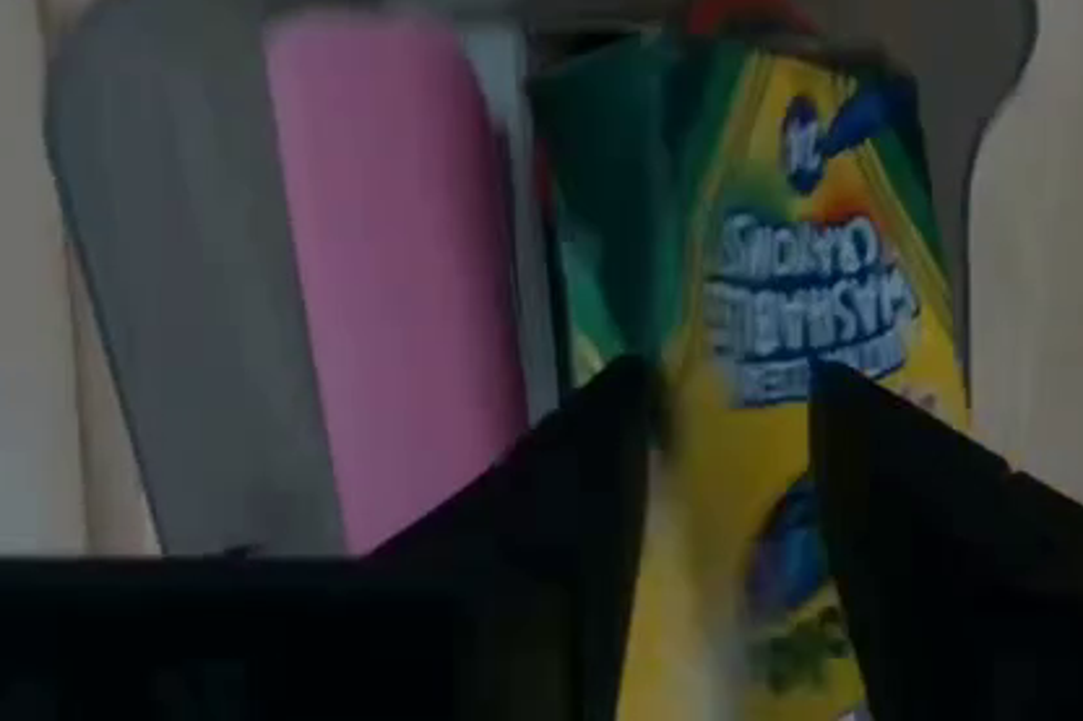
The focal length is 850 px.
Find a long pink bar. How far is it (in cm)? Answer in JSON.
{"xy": [391, 279], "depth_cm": 11.5}
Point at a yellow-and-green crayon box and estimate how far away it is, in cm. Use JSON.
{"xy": [829, 305], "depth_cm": 11.7}
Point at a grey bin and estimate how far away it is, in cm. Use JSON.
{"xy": [170, 19], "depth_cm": 18.9}
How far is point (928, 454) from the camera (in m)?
0.077
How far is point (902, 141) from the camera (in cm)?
11.8
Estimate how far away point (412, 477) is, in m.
0.125
